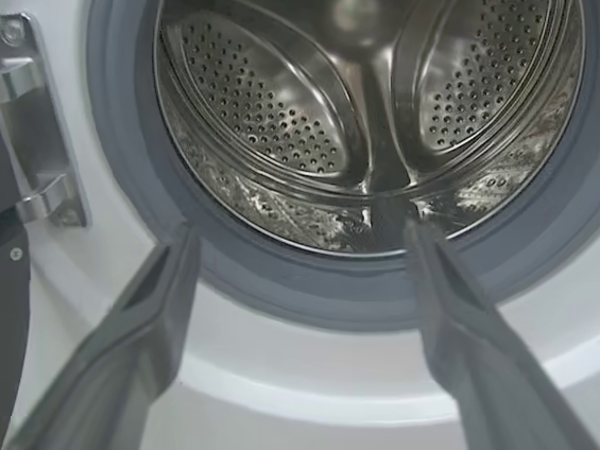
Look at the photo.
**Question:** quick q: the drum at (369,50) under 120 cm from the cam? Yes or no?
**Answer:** yes

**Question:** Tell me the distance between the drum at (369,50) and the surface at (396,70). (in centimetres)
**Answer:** 4.6

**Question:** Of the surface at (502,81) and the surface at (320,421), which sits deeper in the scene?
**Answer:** surface at (502,81)

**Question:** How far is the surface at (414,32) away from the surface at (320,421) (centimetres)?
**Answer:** 47.9

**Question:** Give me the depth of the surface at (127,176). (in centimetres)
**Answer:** 35.3

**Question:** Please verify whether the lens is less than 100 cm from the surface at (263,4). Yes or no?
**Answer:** yes

